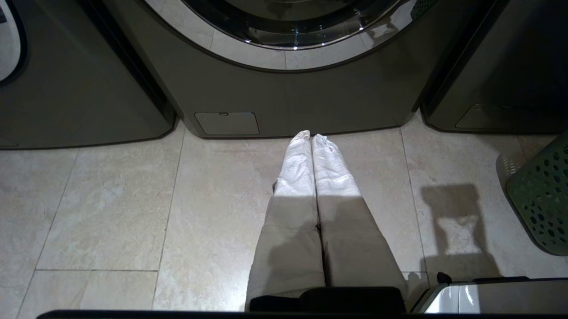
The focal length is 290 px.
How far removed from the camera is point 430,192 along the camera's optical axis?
0.77m

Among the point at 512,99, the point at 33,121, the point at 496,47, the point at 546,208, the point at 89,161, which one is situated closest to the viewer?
the point at 496,47

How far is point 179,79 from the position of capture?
24.87 inches

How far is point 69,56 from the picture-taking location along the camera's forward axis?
22.76 inches

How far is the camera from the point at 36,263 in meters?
0.76

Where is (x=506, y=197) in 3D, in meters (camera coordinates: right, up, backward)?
(0.577, -0.096, -0.749)

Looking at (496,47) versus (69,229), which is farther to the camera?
(69,229)

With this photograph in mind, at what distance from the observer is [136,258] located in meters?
0.75

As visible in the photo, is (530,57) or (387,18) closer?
(387,18)

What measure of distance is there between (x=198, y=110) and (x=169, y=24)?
0.857 ft

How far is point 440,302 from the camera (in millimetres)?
449

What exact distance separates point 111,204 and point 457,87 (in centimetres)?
95.7

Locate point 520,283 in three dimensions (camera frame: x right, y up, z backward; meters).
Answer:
(0.375, -0.196, -0.458)

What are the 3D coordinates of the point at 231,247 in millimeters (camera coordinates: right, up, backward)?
(-138, -222, -744)

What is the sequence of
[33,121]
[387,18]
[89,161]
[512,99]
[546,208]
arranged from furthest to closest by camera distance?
[89,161] > [33,121] > [512,99] > [546,208] > [387,18]

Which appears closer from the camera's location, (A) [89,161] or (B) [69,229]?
(B) [69,229]

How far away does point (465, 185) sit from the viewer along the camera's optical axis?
0.77 meters

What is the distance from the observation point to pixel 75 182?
84.7cm

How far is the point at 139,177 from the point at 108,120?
0.588ft

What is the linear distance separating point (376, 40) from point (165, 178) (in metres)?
0.66

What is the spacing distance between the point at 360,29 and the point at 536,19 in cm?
30.4

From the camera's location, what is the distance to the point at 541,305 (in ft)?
1.48

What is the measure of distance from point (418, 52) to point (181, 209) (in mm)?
689
